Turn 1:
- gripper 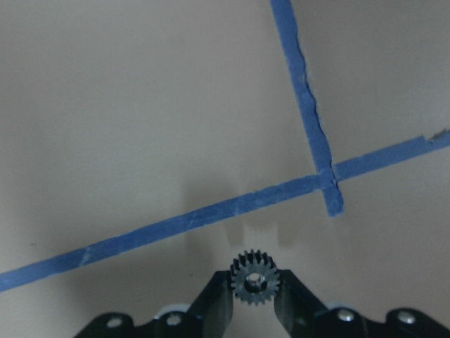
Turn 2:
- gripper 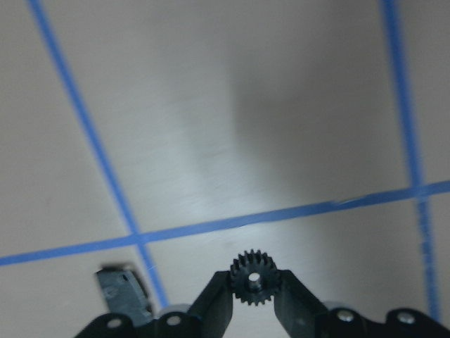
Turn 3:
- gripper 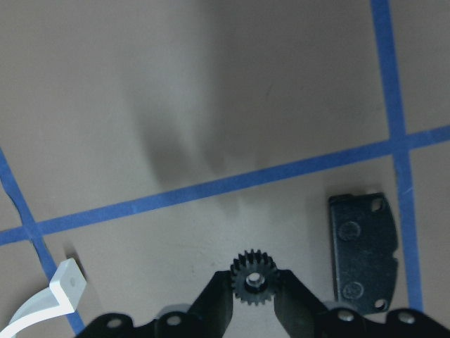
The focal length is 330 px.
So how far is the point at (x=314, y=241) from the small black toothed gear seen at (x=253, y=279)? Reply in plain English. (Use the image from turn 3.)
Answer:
Straight-line distance, the point at (x=314, y=241) to the small black toothed gear seen at (x=253, y=279): 8.2 cm.
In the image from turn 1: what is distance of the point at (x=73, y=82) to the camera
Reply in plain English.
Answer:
The z-distance from the camera to the point at (x=73, y=82) is 16.6 cm.
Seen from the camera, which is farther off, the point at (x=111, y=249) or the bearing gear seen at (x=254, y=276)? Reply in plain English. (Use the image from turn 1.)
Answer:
Of the point at (x=111, y=249) and the bearing gear seen at (x=254, y=276), the camera is farther from the point at (x=111, y=249).
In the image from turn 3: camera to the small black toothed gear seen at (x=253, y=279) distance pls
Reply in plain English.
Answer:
Looking through the camera, the small black toothed gear seen at (x=253, y=279) is about 15.0 cm away.
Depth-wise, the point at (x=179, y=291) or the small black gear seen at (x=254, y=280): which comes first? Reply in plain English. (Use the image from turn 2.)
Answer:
Depth-wise, of the point at (x=179, y=291) and the small black gear seen at (x=254, y=280), the nearer is the small black gear seen at (x=254, y=280).
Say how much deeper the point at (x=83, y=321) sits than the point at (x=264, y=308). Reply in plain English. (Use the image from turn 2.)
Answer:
Seen from the camera, the point at (x=83, y=321) lies further off than the point at (x=264, y=308) by about 21.8 cm.
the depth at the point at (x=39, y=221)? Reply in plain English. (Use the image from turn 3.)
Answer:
The point at (x=39, y=221) has a depth from the camera of 21.4 cm.
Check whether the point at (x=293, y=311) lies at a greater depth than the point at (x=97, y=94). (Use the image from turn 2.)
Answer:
no
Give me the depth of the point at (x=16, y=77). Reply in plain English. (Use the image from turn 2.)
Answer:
The distance from the camera to the point at (x=16, y=77) is 25.8 cm.
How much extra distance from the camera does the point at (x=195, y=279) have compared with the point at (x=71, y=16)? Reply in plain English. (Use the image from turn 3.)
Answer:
With the point at (x=71, y=16) set to zero depth, the point at (x=195, y=279) sits at 4.9 cm.
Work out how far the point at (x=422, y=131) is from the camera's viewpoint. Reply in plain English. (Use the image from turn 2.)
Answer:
The point at (x=422, y=131) appears at a camera distance of 23.6 cm.
